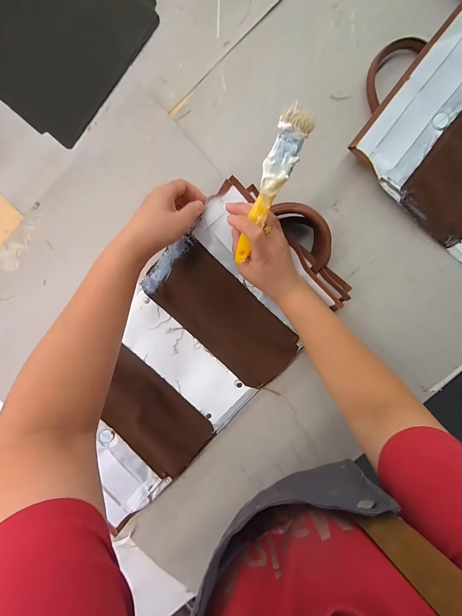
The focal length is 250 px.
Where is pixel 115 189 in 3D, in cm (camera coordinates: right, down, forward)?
(-18.1, -18.5, 39.5)

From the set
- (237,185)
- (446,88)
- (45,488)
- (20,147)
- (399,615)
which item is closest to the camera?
(399,615)

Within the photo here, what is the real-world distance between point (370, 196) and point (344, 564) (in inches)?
16.49

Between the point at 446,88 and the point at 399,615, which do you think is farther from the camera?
the point at 446,88

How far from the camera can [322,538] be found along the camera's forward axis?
20.2cm

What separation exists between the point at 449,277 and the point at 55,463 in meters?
0.541

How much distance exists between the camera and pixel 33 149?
0.390m

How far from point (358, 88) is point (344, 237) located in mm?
205

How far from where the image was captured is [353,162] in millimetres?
370

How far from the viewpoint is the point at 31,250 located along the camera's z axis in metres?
0.413

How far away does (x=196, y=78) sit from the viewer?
1.215 feet

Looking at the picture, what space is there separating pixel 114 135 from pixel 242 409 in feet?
1.577

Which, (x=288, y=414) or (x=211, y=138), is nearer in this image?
(x=211, y=138)

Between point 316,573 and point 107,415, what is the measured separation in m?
0.335

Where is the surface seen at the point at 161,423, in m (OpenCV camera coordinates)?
(-0.111, 0.184, 0.402)

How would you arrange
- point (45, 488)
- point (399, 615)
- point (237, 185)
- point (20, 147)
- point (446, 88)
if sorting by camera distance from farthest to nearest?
point (20, 147)
point (446, 88)
point (237, 185)
point (45, 488)
point (399, 615)

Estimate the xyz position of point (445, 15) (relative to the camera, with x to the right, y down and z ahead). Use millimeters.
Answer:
(286, -390, 336)

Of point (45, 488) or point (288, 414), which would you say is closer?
point (45, 488)

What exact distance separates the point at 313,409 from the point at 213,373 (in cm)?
17.8

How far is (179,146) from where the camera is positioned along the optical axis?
14.96 inches

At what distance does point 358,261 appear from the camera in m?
0.393

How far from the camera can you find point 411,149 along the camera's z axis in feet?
1.180

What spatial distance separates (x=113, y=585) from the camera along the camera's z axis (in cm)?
15.0
